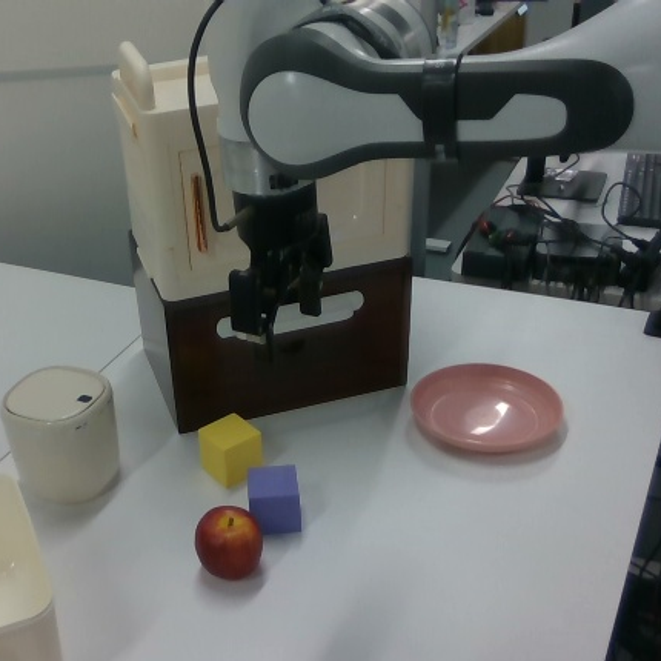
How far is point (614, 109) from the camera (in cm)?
57.4
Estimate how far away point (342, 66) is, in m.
0.627
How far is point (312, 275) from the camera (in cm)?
92.7
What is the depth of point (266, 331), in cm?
87.6
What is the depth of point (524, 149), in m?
0.607
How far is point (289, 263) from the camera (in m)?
0.859
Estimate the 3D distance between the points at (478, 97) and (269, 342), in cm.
34.0
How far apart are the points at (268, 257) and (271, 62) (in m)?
0.228
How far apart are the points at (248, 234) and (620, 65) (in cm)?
35.1
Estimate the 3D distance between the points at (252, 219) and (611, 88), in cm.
33.2
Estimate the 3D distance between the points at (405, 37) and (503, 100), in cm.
13.8
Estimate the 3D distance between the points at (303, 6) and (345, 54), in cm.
10.4
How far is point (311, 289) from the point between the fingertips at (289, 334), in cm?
5.2
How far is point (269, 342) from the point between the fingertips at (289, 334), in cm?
5.5
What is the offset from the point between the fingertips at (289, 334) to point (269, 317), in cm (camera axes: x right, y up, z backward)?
-2.5, 1.3, 6.5
